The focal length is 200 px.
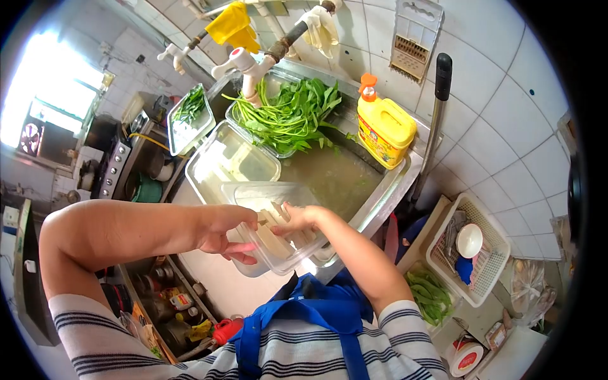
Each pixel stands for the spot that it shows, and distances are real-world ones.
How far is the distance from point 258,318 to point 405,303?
0.743ft

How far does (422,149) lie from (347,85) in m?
0.275

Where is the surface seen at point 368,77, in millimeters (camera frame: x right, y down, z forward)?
(161, -238, 303)

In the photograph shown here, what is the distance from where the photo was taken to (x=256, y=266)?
12.54 inches

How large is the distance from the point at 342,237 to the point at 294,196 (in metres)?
0.242

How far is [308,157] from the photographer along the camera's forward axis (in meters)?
0.722

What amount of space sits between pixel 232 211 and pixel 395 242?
60.7 centimetres

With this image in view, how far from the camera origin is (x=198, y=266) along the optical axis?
1.655m

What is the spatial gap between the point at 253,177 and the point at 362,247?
0.418 meters

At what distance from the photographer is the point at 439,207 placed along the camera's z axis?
621mm

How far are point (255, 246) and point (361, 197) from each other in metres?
0.488

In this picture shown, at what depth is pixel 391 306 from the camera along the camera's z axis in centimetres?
23.8

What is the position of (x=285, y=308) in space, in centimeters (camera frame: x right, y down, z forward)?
(-0.2, 15.6, 24.8)

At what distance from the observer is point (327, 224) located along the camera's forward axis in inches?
14.03

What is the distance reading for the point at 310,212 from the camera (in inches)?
14.72

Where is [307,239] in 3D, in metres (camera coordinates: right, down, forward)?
(0.052, 0.100, 0.473)

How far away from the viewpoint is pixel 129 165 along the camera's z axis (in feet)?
3.771

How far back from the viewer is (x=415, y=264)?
0.613 m
